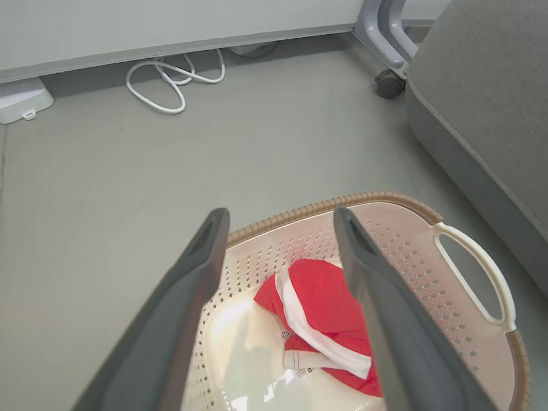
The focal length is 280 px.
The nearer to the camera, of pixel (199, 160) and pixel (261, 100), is pixel (199, 160).
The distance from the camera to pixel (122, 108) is 51.2 cm.
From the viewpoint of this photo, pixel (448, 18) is 37.0 cm away.
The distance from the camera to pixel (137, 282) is 37.2 cm.
